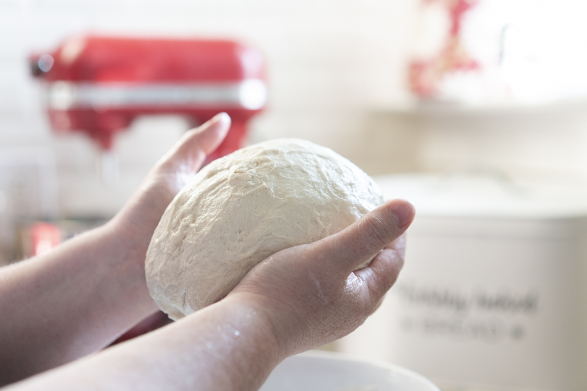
[request] Estimate depth: the raw sourdough dough @ (250, 217). Use cm. Roughly is fine.
[reply] 61
[request] how far away is the raw sourdough dough @ (250, 217) from the red stand mixer @ (149, 87)
Use cm. Roughly is fine.
[reply] 54
